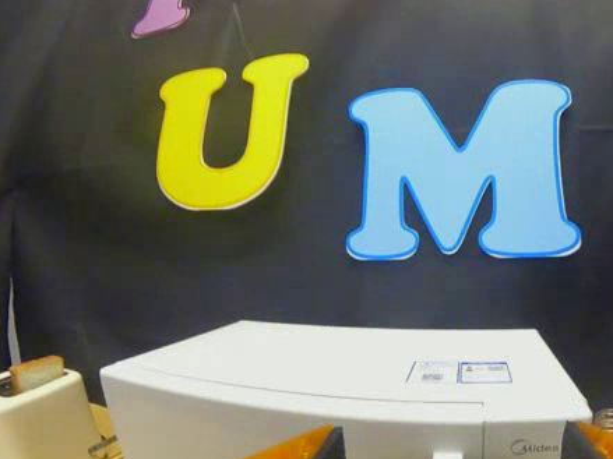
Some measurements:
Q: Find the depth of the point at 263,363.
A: 39.0 cm
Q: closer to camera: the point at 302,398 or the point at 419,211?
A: The point at 302,398
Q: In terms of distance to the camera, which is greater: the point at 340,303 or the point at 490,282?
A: The point at 340,303
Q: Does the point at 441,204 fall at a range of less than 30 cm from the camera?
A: Nope
